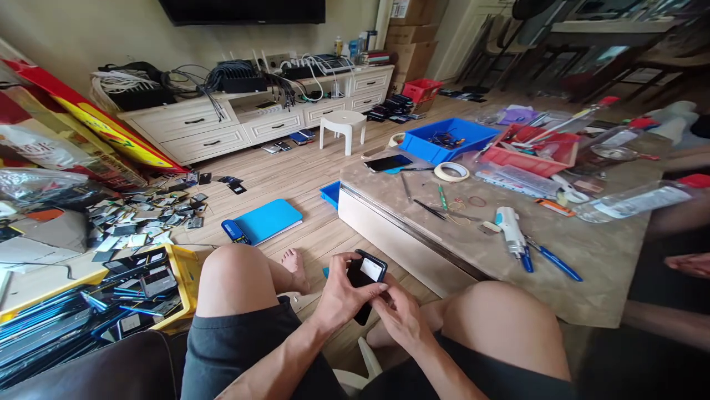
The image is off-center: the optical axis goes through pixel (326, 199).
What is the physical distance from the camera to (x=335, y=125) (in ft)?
3.803

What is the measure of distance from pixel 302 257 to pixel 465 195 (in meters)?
0.685

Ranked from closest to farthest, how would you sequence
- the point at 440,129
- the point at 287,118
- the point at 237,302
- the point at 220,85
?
1. the point at 237,302
2. the point at 440,129
3. the point at 220,85
4. the point at 287,118

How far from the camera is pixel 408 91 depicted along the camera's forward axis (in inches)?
64.51

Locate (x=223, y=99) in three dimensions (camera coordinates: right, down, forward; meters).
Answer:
(-0.599, -0.778, 1.010)

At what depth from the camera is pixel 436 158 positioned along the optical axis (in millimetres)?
602

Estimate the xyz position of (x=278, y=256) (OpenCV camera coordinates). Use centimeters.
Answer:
(-21.7, 33.8, 78.4)

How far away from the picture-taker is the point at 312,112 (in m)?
1.418

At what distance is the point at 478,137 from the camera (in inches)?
25.83

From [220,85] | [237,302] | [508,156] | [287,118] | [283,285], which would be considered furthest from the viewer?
[287,118]

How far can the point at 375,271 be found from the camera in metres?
0.306

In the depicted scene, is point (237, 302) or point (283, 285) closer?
point (237, 302)

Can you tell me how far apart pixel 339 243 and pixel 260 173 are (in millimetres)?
828

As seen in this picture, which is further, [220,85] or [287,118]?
[287,118]

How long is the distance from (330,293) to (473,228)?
16.33 inches

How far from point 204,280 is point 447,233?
53.4 cm

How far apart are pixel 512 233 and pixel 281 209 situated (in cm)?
87.7

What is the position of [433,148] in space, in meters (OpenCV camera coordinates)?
(0.364, -0.230, 0.586)

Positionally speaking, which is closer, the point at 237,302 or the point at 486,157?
the point at 237,302

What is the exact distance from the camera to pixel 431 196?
0.514 m

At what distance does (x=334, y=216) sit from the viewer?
3.085ft

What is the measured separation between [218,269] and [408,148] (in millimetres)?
756

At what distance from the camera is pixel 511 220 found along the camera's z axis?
430 mm
